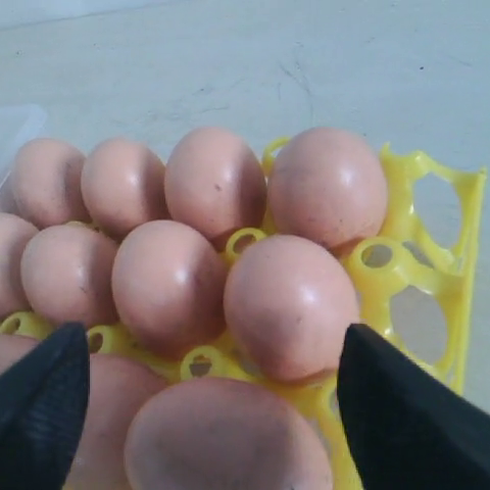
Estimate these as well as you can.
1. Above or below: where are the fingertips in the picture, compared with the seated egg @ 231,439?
above
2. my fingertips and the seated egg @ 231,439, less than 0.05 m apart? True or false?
true
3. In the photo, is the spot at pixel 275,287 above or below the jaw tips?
above
